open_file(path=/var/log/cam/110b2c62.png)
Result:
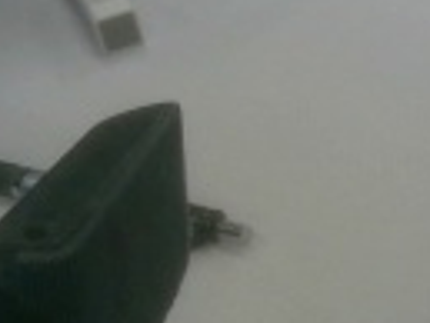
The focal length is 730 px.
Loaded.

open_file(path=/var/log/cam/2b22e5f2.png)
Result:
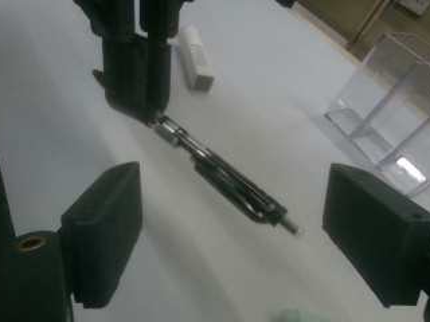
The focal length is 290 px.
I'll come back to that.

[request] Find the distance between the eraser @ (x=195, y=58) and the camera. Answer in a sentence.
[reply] That's 295 mm.
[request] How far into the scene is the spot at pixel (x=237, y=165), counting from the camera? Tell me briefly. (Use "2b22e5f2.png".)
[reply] About 243 mm from the camera.
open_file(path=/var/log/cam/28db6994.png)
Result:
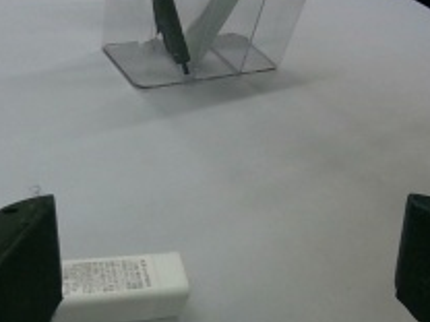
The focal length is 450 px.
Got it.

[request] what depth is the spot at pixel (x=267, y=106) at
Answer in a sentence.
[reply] I'd estimate 314 mm.
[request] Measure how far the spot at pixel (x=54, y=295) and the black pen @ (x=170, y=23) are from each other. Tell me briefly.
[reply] About 209 mm apart.
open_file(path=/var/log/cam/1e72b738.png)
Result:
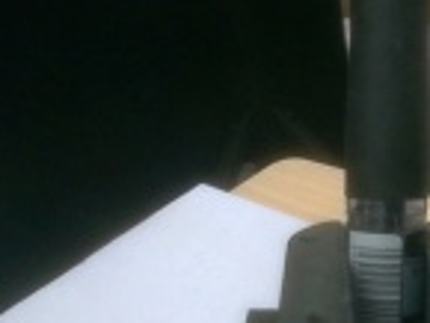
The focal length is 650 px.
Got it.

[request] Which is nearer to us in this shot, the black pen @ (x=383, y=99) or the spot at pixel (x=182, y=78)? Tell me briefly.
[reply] Going with the black pen @ (x=383, y=99).
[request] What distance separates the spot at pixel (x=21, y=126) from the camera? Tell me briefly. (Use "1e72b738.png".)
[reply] About 1130 mm from the camera.
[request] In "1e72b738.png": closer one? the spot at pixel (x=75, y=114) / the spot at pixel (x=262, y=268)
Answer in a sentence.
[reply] That's the spot at pixel (x=262, y=268).
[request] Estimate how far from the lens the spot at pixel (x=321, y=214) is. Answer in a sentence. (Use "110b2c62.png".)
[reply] The camera is 245 mm from the spot at pixel (x=321, y=214).
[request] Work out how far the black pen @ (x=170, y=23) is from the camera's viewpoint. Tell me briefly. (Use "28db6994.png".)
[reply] Maybe 267 mm.
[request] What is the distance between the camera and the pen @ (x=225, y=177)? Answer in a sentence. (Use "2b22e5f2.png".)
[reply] The pen @ (x=225, y=177) sits about 144 mm away.
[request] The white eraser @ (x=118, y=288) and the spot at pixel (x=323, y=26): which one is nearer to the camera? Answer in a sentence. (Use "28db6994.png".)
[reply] The white eraser @ (x=118, y=288) sits closer.
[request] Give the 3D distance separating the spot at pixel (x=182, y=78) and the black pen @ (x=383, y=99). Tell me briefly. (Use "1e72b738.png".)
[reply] Roughly 1266 mm in a straight line.
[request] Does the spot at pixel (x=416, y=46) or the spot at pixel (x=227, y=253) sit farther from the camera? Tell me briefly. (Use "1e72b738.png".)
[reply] The spot at pixel (x=227, y=253).
